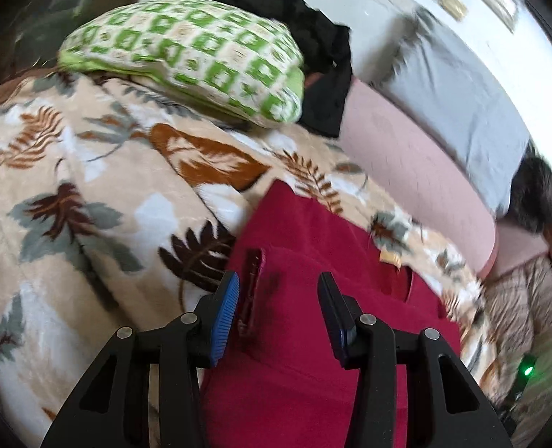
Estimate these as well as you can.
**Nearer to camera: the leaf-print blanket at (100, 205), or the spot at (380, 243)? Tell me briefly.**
Looks like the leaf-print blanket at (100, 205).

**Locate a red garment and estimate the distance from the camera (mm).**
(309, 349), 139 mm

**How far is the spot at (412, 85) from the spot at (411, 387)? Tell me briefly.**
Approximately 603 mm.

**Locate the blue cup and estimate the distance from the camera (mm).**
I don't see a blue cup.

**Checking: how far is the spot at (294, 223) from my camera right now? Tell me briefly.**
The depth is 190 mm.

